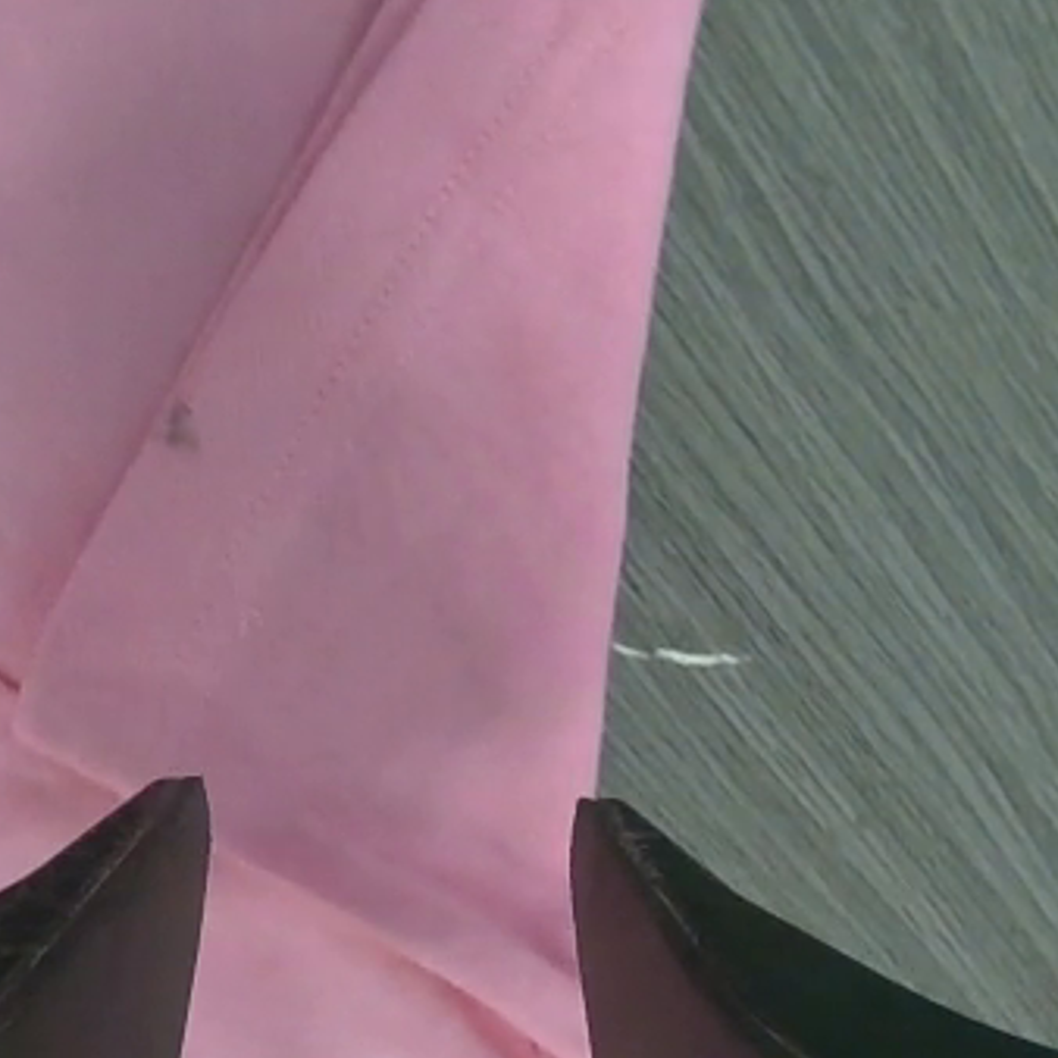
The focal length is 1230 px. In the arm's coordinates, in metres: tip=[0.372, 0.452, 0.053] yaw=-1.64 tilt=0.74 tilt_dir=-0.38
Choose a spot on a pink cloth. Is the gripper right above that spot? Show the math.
Pink cloth: pixel (7, 367)
Where the gripper would land: (339, 763)
Gap right in the picture: about -0.043 m
Gap up in the picture: about 0.053 m
Picture right, in the arm's axes = (cos(yaw), sin(yaw)) = (cos(-1.64), sin(-1.64)) = (-0.069, -0.998)
Picture up, in the arm's axes = (-sin(yaw), cos(yaw)) = (0.998, -0.069)
Move = gap right * picture right + gap up * picture up = -0.043 * (-0.069, -0.998) + 0.053 * (0.998, -0.069) = (0.056, 0.039) m
Target = tip + move = (0.372, 0.452) + (0.056, 0.039) = (0.428, 0.491) m
Distance to move = sqrt(0.056^2 + 0.039^2) = 0.068 m
Lined up (within 0.02 m)? 0.068 >= 0.02, so no
